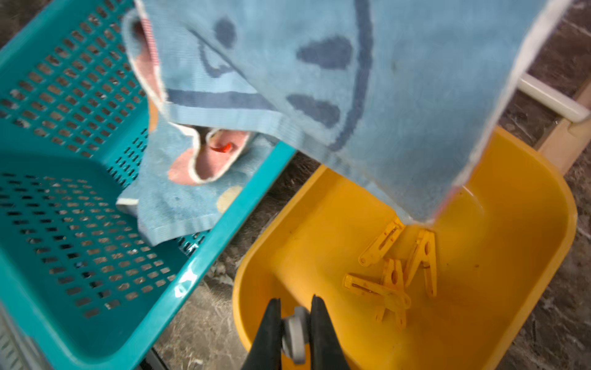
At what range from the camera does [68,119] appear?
22.0 centimetres

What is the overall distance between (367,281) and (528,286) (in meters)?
0.106

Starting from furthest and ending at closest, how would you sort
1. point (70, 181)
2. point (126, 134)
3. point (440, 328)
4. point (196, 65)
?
1. point (126, 134)
2. point (70, 181)
3. point (440, 328)
4. point (196, 65)

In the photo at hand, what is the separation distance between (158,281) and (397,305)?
215mm

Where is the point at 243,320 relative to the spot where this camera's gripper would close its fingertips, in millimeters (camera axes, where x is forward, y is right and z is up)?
(52, -35, -35)

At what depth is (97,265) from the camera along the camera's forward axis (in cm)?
16.8

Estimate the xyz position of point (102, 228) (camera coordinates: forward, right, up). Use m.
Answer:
(0.199, -0.184, -0.034)

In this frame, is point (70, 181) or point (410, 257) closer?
point (410, 257)

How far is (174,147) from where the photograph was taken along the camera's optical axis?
181 millimetres

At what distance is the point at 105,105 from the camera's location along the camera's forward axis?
0.238 meters

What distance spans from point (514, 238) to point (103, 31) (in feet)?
1.375

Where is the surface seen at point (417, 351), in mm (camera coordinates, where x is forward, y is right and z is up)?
(173, 105, -126)

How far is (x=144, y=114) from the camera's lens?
0.270 metres

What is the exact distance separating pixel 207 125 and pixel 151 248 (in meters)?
0.145

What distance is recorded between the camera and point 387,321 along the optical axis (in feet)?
0.614

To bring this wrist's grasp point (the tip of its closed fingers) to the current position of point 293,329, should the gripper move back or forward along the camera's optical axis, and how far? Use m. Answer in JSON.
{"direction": "back", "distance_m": 0.019}

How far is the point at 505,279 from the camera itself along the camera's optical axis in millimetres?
154

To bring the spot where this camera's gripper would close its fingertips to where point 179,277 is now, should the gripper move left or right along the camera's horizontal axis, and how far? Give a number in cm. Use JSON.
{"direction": "left", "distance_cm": 6.4}

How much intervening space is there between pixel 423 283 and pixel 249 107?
8.18 inches

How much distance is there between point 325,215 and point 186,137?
148 millimetres

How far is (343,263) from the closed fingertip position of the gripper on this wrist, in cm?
12.0

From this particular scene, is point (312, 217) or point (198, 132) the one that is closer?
point (198, 132)

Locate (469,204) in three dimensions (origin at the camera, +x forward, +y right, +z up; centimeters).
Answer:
(20.4, 17.4, -1.3)

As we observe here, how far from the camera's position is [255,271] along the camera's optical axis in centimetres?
17.4

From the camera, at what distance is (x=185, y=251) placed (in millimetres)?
226

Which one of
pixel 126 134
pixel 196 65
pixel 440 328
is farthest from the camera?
pixel 126 134
